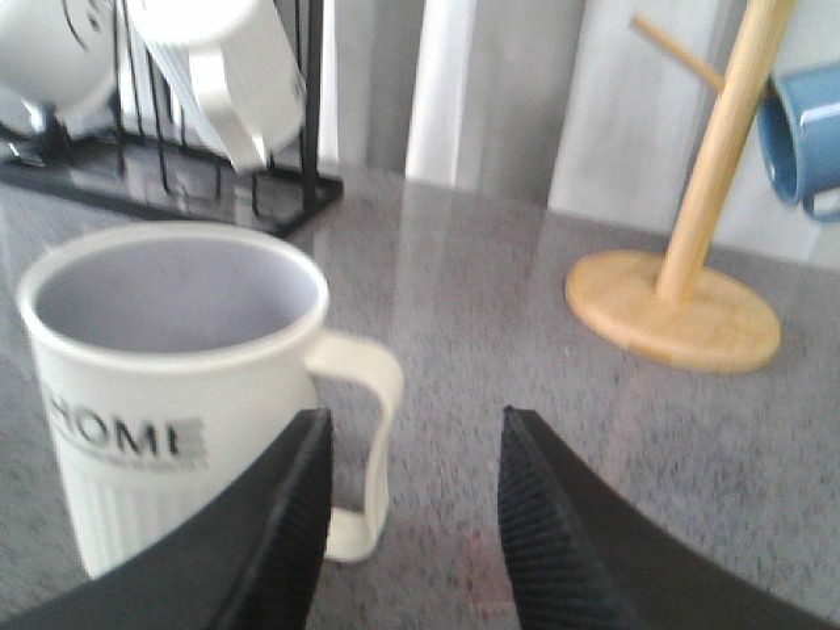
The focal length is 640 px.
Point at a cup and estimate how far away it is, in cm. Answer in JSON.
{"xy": [181, 340], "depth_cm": 23.0}
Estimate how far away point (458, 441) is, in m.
0.292
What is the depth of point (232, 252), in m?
0.223
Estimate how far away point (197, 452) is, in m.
0.175
